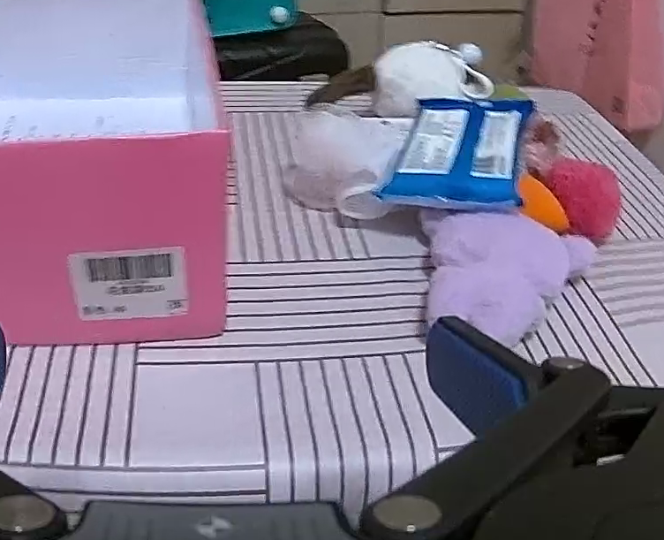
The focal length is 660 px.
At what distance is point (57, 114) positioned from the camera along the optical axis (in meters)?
0.474

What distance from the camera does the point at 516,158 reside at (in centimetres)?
37.9

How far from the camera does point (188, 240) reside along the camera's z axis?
0.272 metres

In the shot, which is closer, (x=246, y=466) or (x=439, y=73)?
(x=246, y=466)

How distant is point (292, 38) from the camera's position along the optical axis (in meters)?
1.035

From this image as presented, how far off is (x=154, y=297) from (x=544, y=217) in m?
0.229

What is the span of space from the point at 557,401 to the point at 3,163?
0.710ft

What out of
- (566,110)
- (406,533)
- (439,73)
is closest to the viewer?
(406,533)

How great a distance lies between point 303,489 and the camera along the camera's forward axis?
25.9 cm

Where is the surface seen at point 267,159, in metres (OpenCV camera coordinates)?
(-0.045, -0.077, 0.457)

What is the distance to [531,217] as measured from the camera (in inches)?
14.78

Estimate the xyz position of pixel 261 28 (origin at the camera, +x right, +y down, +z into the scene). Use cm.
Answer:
(-10.7, -38.5, 100.5)

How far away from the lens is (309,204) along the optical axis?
0.411 m

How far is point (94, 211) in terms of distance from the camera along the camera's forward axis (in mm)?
252

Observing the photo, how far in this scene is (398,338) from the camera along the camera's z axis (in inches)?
12.83

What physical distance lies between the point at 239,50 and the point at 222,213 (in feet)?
2.631

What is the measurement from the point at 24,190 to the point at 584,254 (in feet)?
0.958

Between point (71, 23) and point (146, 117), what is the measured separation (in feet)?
0.314

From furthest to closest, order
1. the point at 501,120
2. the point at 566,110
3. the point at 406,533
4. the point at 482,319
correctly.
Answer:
the point at 566,110
the point at 501,120
the point at 482,319
the point at 406,533

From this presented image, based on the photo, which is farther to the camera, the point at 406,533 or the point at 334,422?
the point at 334,422

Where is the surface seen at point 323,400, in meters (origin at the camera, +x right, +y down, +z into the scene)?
(-0.003, 0.058, 0.291)

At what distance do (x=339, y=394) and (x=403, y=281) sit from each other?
9.1 centimetres

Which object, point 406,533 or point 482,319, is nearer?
point 406,533
